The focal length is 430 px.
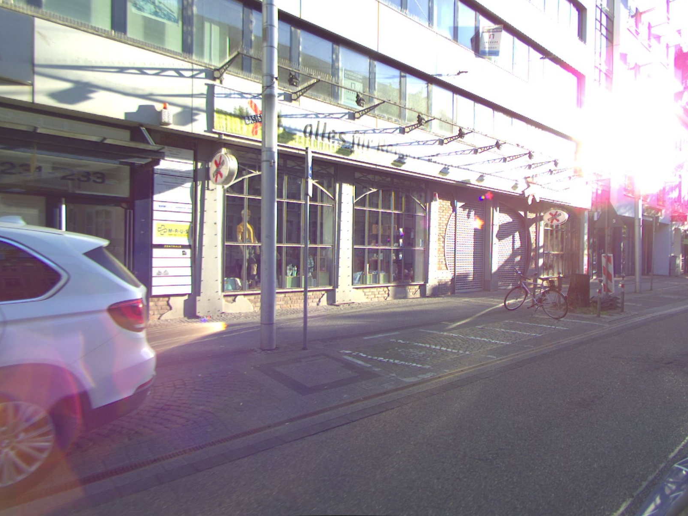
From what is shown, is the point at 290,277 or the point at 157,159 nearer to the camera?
the point at 157,159

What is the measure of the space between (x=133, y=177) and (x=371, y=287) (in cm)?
678

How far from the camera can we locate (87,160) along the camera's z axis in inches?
332

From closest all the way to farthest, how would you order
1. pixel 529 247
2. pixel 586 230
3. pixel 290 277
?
1. pixel 290 277
2. pixel 529 247
3. pixel 586 230

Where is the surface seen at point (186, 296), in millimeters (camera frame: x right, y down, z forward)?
(-3278, 782, 8921)

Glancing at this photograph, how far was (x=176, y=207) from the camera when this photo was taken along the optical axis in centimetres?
873

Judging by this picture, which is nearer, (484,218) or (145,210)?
(145,210)

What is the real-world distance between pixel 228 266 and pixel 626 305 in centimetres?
1072

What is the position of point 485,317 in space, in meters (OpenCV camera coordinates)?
(3.18, 1.30, 9.63)

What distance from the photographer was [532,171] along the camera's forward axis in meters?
16.8

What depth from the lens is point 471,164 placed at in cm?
1416

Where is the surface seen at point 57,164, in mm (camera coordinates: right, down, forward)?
(-5784, -1823, 8609)

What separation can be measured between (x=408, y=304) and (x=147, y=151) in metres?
7.29

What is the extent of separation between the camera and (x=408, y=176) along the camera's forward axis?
13.1 metres

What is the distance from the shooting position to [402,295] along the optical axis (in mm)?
13121

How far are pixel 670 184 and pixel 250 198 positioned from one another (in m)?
29.0

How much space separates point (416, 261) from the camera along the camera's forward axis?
14.0 meters

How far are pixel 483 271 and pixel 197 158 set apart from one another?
37.7ft

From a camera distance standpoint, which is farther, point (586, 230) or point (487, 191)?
point (586, 230)

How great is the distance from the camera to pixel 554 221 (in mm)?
18229

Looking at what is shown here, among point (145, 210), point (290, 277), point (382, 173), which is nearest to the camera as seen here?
point (145, 210)

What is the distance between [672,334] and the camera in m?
8.18

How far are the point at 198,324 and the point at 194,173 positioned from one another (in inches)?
120
